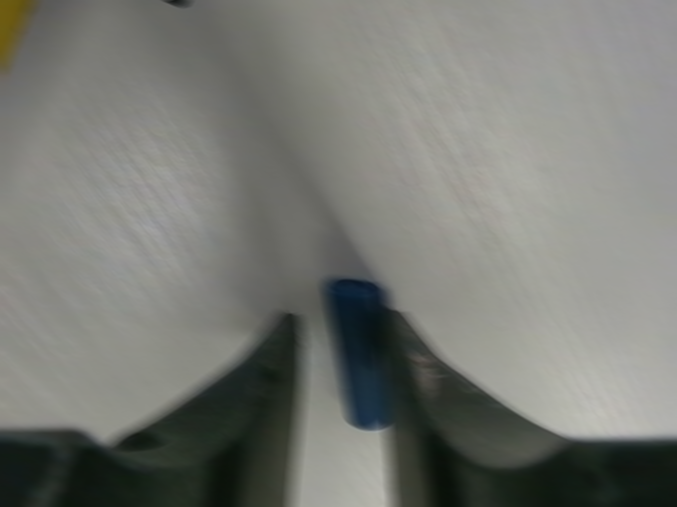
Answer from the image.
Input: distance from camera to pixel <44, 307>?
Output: roughly 142 millimetres
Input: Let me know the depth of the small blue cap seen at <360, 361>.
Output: roughly 149 millimetres
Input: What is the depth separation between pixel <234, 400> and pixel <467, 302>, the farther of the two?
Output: roughly 64 millimetres
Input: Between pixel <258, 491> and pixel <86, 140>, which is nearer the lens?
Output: pixel <258, 491>
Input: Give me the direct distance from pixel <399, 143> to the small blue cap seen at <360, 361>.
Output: roughly 56 millimetres
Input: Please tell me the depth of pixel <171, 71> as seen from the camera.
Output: roughly 124 millimetres
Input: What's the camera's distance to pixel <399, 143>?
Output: roughly 134 millimetres
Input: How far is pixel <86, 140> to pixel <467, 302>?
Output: roughly 99 millimetres
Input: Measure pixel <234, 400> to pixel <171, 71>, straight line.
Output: roughly 73 millimetres
